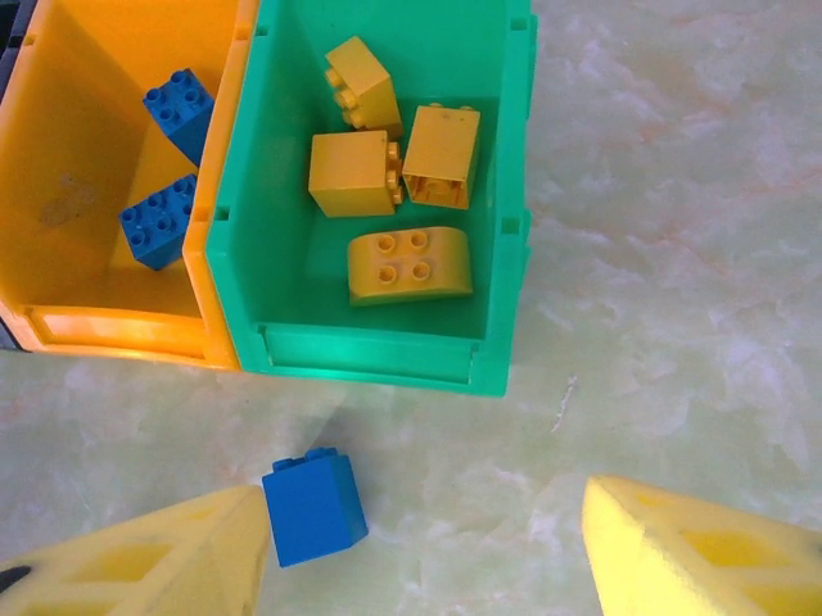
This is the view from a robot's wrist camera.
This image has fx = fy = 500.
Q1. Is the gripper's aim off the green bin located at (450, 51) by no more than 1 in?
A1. No.

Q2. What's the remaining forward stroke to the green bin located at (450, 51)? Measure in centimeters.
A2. Still 20.9 cm.

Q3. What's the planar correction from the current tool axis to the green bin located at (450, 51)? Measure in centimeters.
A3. Aligning the claw with the green bin located at (450, 51) in the gripper frame takes 1.6 cm to the right and 8.5 cm up.

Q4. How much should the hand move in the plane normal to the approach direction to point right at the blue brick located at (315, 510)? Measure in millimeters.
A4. In the gripper's own frame, pointing the fingers straight at the blue brick located at (315, 510) calls for a shift of 44 mm to the left and 93 mm down.

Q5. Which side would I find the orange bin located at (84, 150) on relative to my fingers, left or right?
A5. Left, as far as I can tell.

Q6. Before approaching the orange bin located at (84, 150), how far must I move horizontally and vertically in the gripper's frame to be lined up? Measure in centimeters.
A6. To center the orange bin located at (84, 150) on the tool axis, the gripper moves 18.0 cm to the left and 3.8 cm up.

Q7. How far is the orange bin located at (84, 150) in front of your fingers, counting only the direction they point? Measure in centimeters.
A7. The orange bin located at (84, 150) is 20.9 cm ahead.

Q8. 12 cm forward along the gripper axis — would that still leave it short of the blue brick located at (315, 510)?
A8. No.

